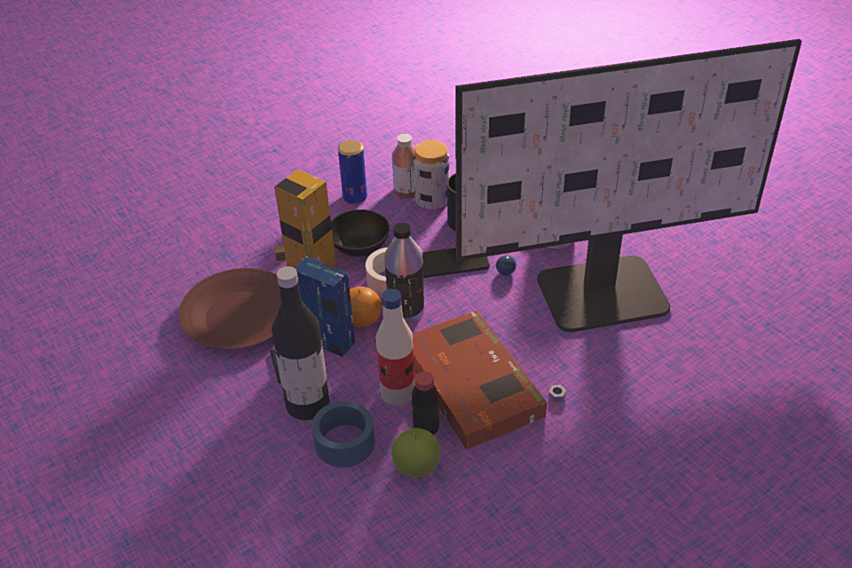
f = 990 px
Compare point column 761, row 437 with the plate at column 232, row 308: which one is closer to the camera? point column 761, row 437
By what amount is the bottle at column 404, row 168 deeper than point column 558, row 112? 0.49 m
Say whether the nut at column 556, row 397 sits closer to the lens than the can at column 352, row 171 does. yes
distance camera point column 602, row 249 1.81 m
i need the depth for point column 117, row 101 2.43 m
If you stretched a string from point column 558, row 112 straight to the nut at column 556, row 397, how long would it be? 0.48 m
which one closer to camera, point column 292, row 410 or point column 68, row 60? point column 292, row 410
